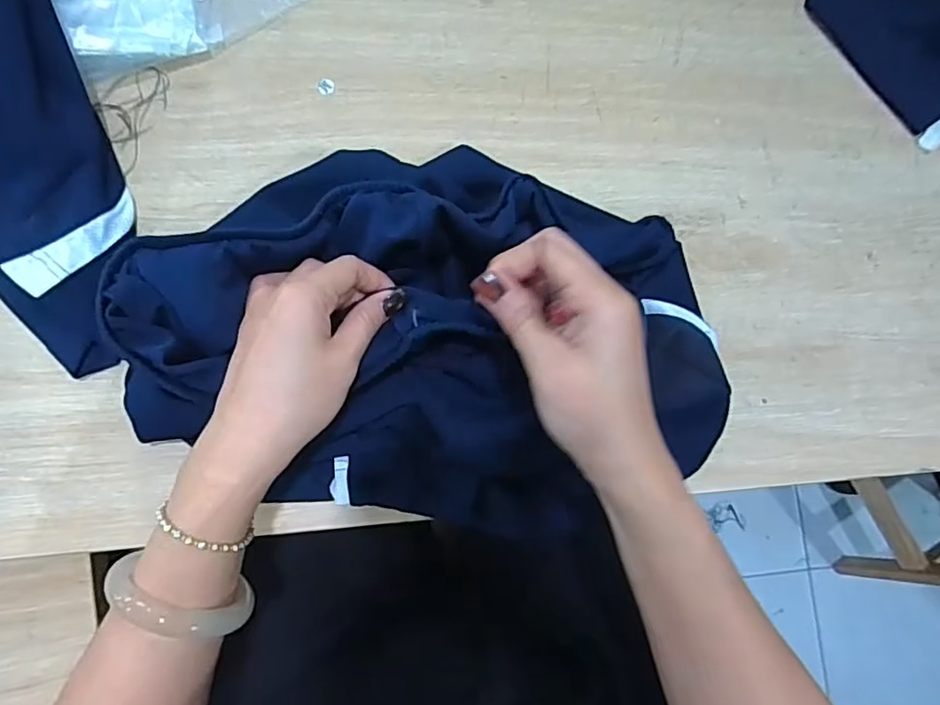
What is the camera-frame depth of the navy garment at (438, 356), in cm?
35.4
